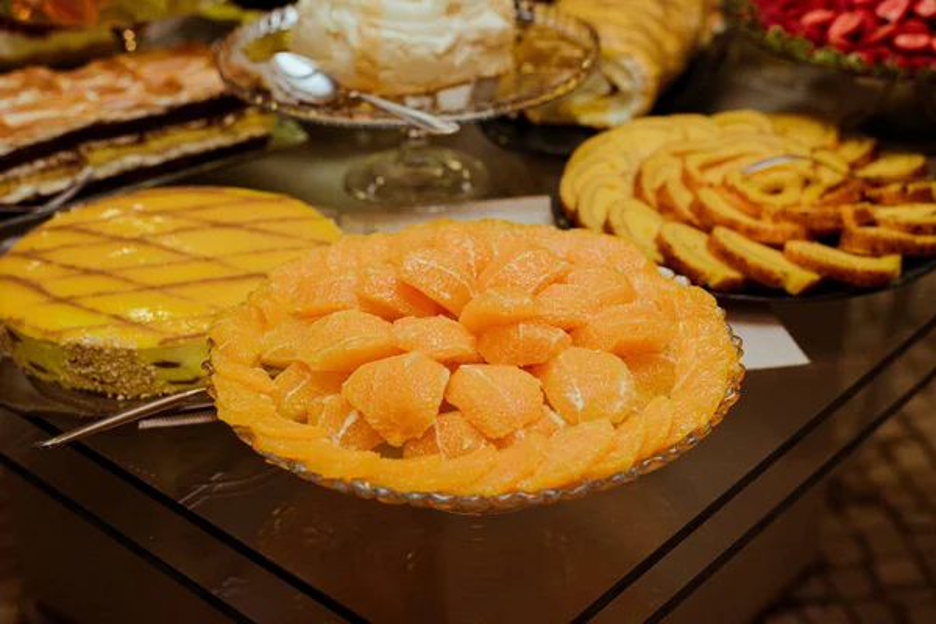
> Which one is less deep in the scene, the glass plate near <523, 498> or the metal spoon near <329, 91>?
the glass plate
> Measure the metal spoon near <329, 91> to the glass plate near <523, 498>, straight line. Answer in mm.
roughly 508 millimetres
